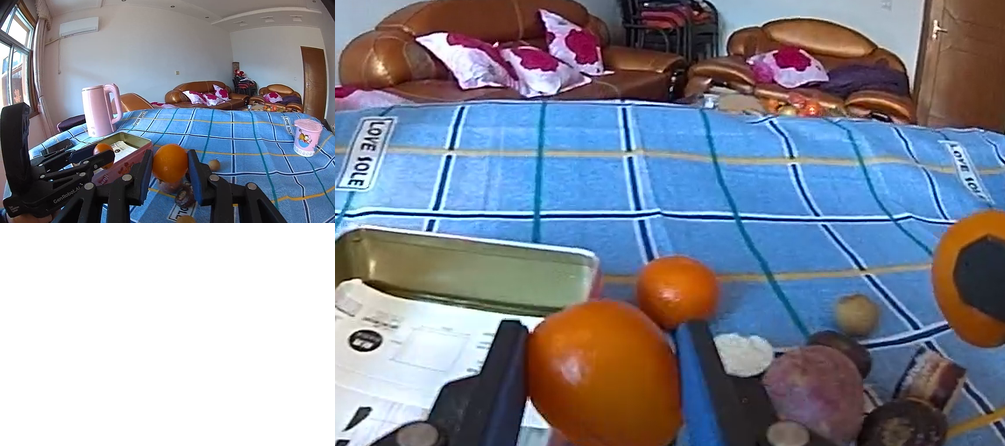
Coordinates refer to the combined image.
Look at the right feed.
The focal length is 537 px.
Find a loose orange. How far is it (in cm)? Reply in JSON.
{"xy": [677, 291], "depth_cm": 28.2}
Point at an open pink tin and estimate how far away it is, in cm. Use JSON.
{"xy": [461, 255], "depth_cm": 28.5}
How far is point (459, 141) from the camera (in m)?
0.460
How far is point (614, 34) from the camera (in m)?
4.317
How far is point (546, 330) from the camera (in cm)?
11.4
